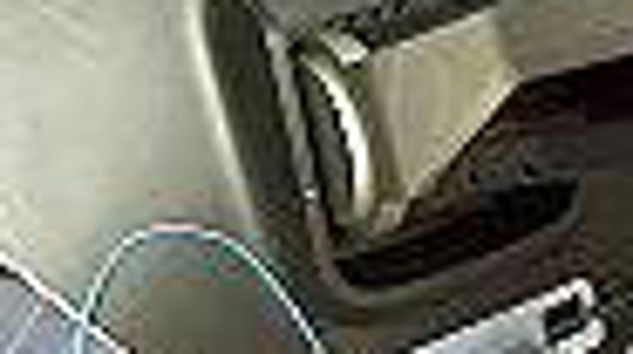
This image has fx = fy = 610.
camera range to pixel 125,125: 35.1 cm
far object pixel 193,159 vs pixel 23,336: Pixel 23,336
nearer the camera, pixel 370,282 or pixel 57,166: Pixel 57,166
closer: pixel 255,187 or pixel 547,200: Pixel 255,187
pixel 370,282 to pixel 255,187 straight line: 9.5 cm
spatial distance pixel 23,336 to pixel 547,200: 52.5 cm
